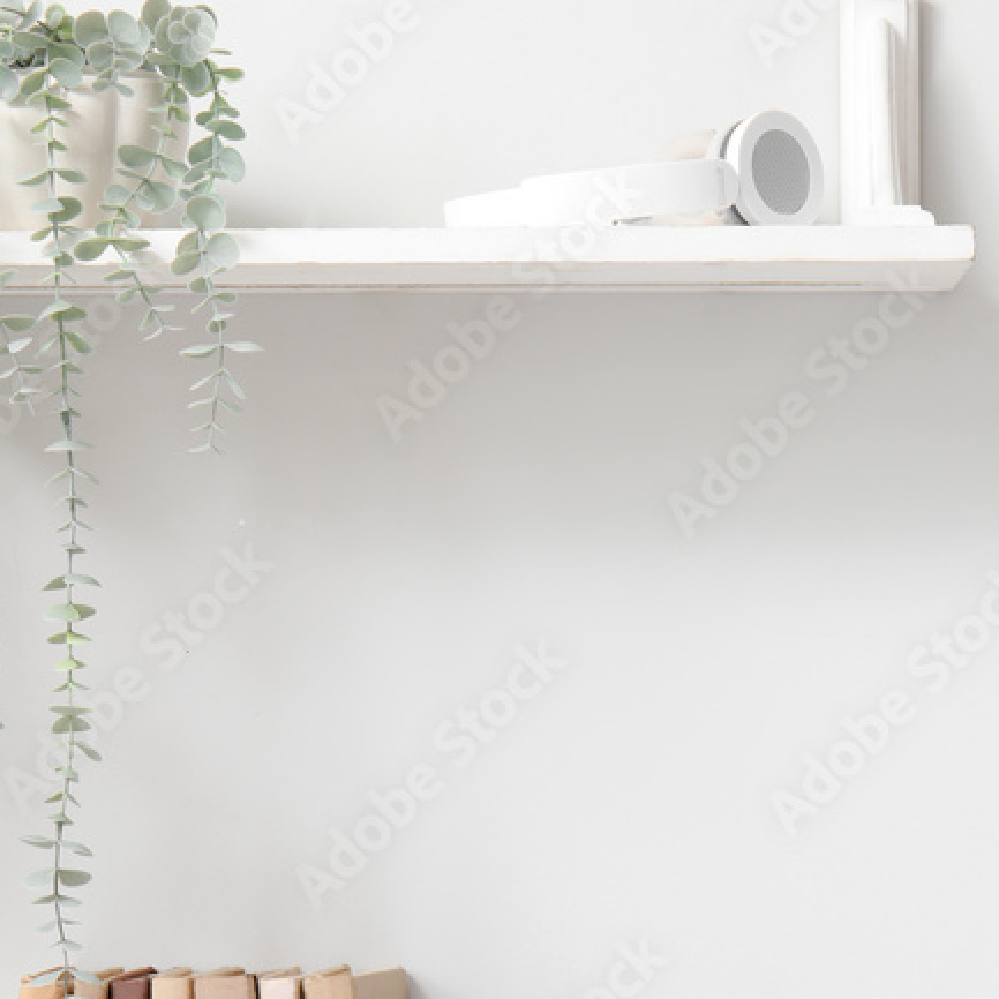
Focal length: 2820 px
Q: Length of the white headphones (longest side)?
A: Looks like 0.20 meters.
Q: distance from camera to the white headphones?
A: 1.47 meters, roughly.
